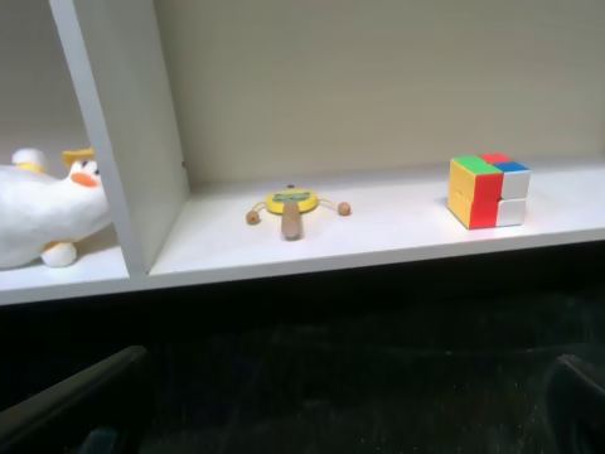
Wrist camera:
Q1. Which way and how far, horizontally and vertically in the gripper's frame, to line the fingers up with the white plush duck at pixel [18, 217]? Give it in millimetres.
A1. 247 mm left, 60 mm down.

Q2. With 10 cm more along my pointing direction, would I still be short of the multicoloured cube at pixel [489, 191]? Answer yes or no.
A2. yes

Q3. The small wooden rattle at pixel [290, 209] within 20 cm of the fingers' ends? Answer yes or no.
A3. no

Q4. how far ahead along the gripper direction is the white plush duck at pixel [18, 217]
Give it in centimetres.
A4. About 19 cm.

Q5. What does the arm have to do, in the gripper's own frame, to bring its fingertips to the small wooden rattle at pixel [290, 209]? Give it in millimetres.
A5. 61 mm left, 90 mm down, 271 mm forward.

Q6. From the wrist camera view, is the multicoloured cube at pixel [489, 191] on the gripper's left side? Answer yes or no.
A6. no

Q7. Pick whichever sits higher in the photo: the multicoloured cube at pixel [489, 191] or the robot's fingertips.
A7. The multicoloured cube at pixel [489, 191].

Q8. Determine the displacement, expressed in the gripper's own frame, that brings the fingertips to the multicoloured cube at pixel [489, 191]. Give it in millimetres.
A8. 109 mm right, 57 mm down, 241 mm forward.

